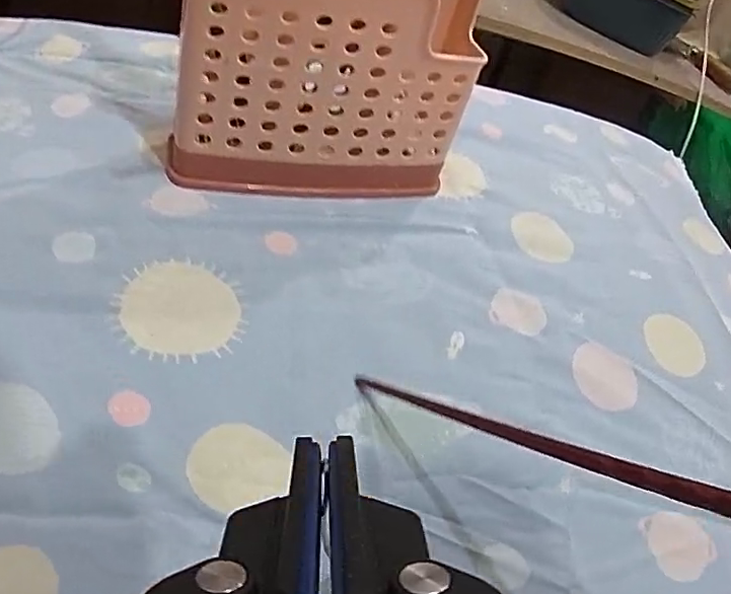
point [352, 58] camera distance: 33 cm
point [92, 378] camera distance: 26 cm
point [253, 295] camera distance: 32 cm
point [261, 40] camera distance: 31 cm
